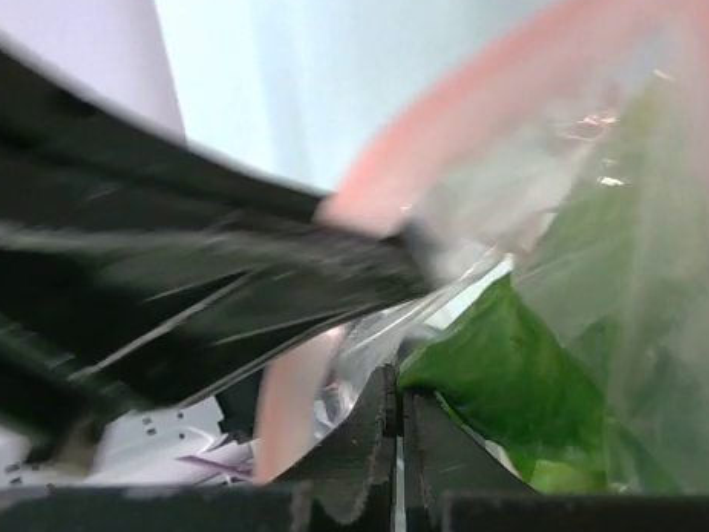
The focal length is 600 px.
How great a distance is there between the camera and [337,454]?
0.09 m

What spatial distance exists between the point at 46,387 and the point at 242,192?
0.222 ft

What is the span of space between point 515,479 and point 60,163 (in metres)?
0.10

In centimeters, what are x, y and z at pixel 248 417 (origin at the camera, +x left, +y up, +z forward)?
(10.3, -14.5, 57.1)

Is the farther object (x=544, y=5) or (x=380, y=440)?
(x=544, y=5)

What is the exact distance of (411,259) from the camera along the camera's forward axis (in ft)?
0.44

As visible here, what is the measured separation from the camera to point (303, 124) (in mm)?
579

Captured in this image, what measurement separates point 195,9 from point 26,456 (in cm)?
65.4

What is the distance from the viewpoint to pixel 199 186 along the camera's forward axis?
0.13m

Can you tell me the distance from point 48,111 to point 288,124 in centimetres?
49.3

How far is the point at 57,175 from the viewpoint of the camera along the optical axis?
0.12 metres

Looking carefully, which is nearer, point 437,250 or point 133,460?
point 437,250

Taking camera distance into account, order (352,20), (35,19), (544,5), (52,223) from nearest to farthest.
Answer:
(52,223) < (544,5) < (352,20) < (35,19)

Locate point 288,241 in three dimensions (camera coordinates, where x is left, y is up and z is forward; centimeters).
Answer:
(1.4, 0.5, 12.8)

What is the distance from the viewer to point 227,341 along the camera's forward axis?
0.16 metres

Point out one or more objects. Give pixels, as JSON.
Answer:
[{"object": "bag", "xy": [660, 261]}]

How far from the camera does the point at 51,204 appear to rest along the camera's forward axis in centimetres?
11.6

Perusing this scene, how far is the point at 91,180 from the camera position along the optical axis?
119 mm
